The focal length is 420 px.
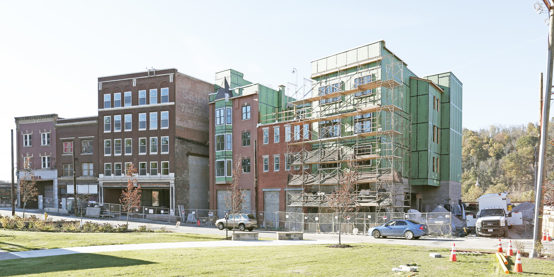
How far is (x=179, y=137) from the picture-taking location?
50.3m

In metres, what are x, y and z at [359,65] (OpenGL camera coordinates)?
(7.92, 7.01, -39.88)

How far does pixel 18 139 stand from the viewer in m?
59.6

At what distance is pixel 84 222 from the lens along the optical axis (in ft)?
129

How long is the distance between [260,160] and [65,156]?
28499mm

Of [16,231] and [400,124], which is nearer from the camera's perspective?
[16,231]

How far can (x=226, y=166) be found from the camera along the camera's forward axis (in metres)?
47.8

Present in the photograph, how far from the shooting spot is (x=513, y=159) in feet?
250

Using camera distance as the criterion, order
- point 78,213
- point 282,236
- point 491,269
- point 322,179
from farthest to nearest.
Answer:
1. point 78,213
2. point 322,179
3. point 282,236
4. point 491,269

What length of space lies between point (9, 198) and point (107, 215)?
93.5 feet

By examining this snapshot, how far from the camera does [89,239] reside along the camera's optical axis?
75.9 feet

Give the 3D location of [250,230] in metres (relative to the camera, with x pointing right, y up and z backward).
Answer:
(-2.33, -8.03, -36.44)

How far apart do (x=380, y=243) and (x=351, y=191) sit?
13608mm

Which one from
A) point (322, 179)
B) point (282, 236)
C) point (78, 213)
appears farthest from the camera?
point (78, 213)

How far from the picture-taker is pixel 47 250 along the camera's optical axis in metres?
18.5

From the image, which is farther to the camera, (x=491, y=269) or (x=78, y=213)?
(x=78, y=213)

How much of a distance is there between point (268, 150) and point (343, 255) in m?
27.9

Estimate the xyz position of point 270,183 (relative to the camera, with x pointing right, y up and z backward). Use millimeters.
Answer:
(-732, -4704, -44125)

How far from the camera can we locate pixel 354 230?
33438 mm

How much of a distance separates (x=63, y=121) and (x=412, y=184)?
1794 inches

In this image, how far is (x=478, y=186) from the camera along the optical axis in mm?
77125

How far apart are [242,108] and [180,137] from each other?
8872mm

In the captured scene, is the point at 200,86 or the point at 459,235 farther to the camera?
the point at 200,86
